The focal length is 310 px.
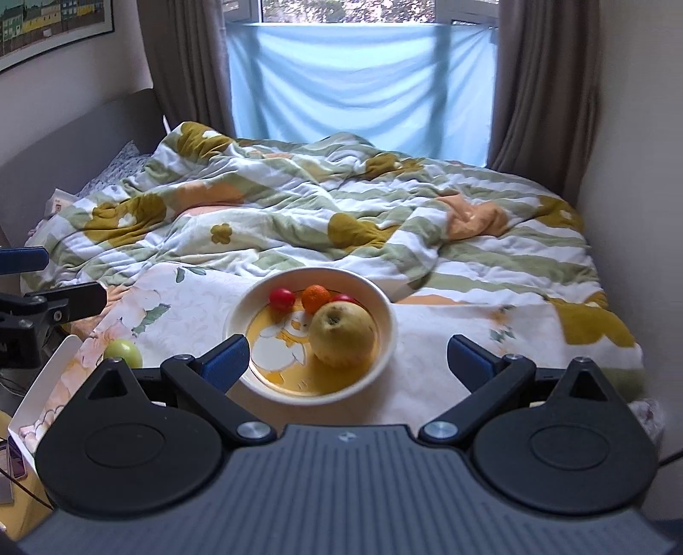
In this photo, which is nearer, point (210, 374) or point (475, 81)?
point (210, 374)

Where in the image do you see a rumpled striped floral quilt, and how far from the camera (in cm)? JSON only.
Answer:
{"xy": [299, 205], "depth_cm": 90.3}

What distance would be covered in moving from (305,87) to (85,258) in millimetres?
1221

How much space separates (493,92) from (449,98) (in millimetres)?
218

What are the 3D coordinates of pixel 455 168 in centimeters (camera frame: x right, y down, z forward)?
(42.5, -36.2, 114.2)

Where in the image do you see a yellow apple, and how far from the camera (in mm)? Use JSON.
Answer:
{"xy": [344, 335], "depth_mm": 306}

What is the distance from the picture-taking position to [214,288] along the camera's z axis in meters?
0.440

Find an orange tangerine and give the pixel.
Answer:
[316, 298]

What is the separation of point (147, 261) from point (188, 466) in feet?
2.992

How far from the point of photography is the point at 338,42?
1197mm

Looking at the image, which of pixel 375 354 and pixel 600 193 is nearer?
pixel 375 354

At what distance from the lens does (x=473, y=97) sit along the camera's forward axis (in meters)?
1.221

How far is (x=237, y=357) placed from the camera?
113 mm

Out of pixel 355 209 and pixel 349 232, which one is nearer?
pixel 349 232

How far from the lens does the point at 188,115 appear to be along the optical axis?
135.5 centimetres

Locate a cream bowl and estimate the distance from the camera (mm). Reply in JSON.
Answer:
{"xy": [386, 337], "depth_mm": 341}

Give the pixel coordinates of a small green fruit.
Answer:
[124, 352]

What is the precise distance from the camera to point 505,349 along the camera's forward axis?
34.3 cm

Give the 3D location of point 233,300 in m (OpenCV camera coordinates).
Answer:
(-0.155, 0.053, 0.422)

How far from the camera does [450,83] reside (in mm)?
1206

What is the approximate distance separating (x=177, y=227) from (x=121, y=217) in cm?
27.3

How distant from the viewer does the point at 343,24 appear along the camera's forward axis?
1137 millimetres
